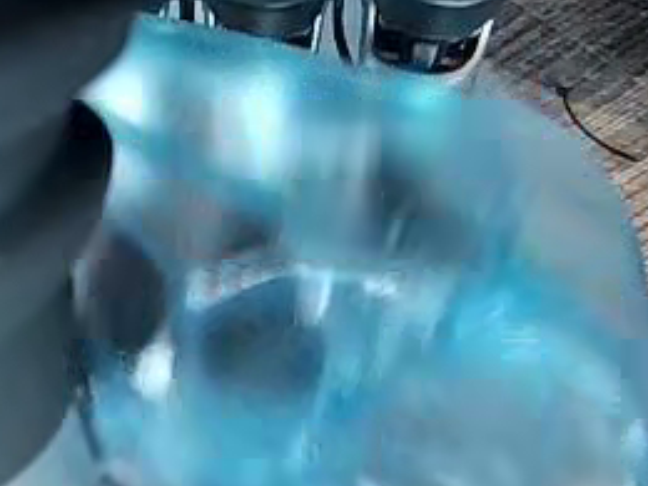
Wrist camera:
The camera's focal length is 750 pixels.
(1) When you look at this picture and think about how far things are from the camera, which would you say is nearer, the surface at (93, 145) or the surface at (90, 474)? Tell me briefly.
Solution: It's the surface at (93, 145).
(2) Does the camera see the surface at (63, 73) from a shorter distance than the surface at (554, 78)? Reply YES or NO.
Solution: YES
(3) From the camera, how far is the surface at (46, 370) in centimetres? Tell me briefly.
Solution: Depth: 6.7 centimetres.
(4) Tell me how far it is between the surface at (46, 370) and the surface at (93, 145). I need it in centimetres. Tell me briefly.
Solution: ~2.3 centimetres
